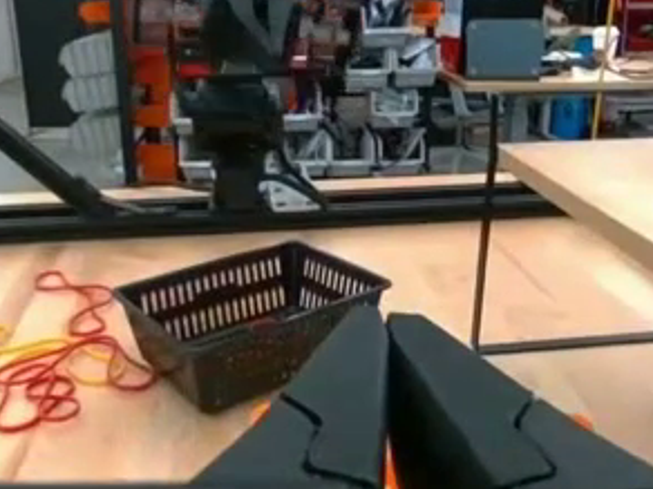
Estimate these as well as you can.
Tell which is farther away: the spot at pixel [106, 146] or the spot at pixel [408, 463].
spot at pixel [106, 146]

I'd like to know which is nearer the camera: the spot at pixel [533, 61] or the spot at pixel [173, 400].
spot at pixel [173, 400]

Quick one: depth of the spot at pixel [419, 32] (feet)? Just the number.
7.6

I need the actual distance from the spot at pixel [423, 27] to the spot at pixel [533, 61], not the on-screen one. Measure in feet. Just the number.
1.2

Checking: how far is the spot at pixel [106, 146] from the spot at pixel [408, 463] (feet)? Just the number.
9.7

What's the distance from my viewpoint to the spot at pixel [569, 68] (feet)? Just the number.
8.0

